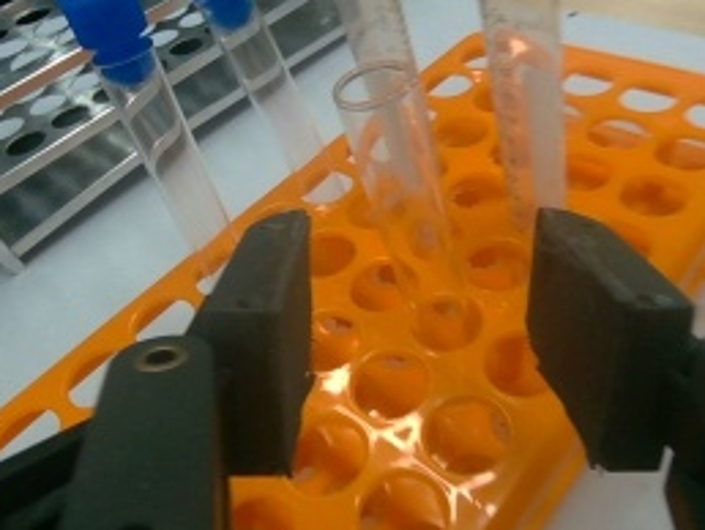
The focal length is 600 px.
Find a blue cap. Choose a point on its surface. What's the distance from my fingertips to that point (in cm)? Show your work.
Where the fingertips would meet: at (426, 299), depth ≈ 11.2 cm
Blue cap: at (99, 4), depth ≈ 12.2 cm
Forward = object depth - fingertip depth = 12.2 - 11.2 = 1.0 cm
Right of the fingertips ≈ -6.6 cm
Down from the fingertips ≈ -6.0 cm
Distance = √(forward² + right² + down²) = √(1.0² + (-6.6)² + (-6.0)²) = 9.0 cm
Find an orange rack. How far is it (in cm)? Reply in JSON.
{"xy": [441, 457], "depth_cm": 12.8}
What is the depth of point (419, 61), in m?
0.340
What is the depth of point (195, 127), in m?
0.314
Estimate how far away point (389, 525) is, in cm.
12.1
